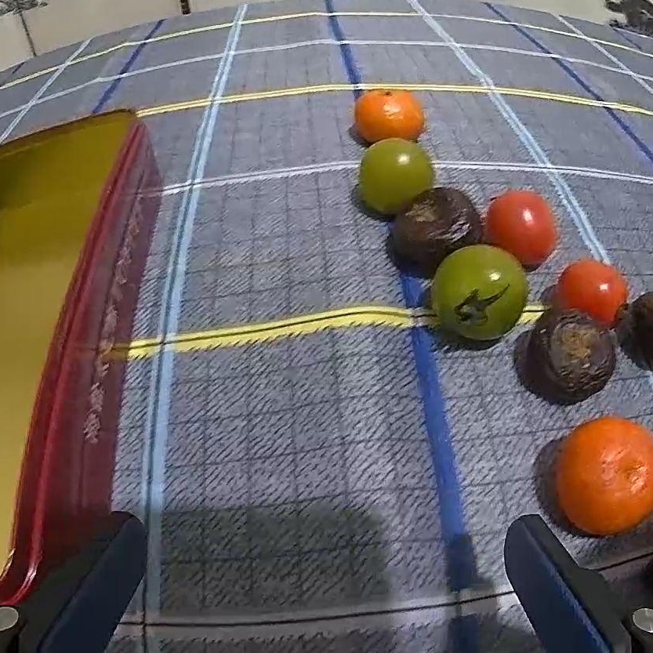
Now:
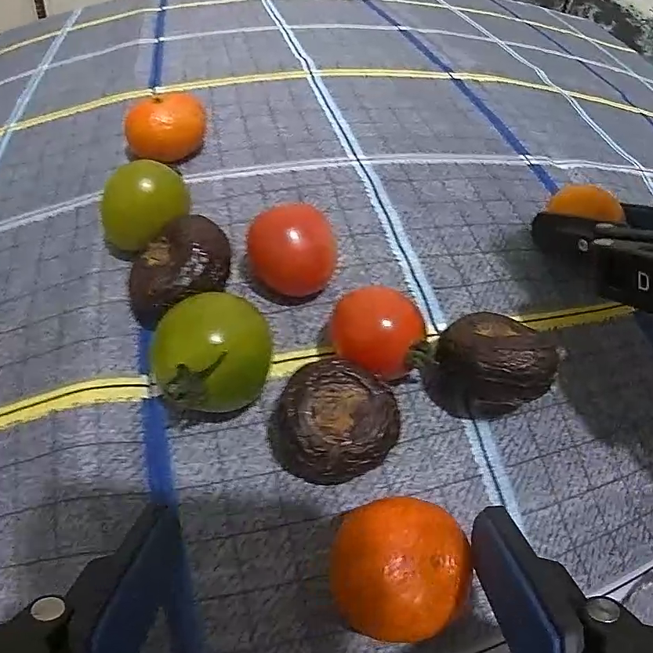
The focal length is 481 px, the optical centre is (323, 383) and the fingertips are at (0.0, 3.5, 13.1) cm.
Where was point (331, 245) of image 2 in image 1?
[551, 228]
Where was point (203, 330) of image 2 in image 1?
[484, 269]
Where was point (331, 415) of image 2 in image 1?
[573, 345]
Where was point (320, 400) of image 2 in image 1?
[565, 334]
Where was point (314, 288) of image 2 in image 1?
[539, 259]
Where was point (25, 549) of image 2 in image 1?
[304, 439]
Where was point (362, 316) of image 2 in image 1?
[586, 279]
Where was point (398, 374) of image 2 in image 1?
[609, 327]
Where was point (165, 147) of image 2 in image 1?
[394, 134]
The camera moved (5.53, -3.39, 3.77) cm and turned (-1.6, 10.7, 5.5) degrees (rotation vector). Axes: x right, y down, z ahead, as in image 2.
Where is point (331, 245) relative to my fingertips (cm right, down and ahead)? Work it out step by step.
Match in image 1: (551, 228)
Lens distortion: too large to triangulate
Depth by eye ≈ 16.1 cm
Right of the camera = (x - centre x) * depth / focal length = (331 - 323) * 16.1 / 481 = 0.3 cm
Down from the camera = (y - centre y) * depth / focal length = (245 - 383) * 16.1 / 481 = -4.6 cm
From the fingertips = (right, down, depth) - fingertips = (0.3, -4.6, 16.1) - (0.0, 3.5, 13.1) = (0.3, -8.1, 3.0) cm
Would the fingertips close on that exact spot? no
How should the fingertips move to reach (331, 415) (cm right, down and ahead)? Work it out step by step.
Match in image 1: (573, 345)
Lens distortion: too large to triangulate
Depth by eye ≈ 13.1 cm
Right of the camera = (x - centre x) * depth / focal length = (331 - 323) * 13.1 / 481 = 0.2 cm
Down from the camera = (y - centre y) * depth / focal length = (415 - 383) * 13.1 / 481 = 0.9 cm
From the fingertips = (right, down, depth) - fingertips = (0.2, 0.9, 13.1) - (0.0, 3.5, 13.1) = (0.2, -2.6, 0.0) cm
Would the fingertips close on that exact spot? no
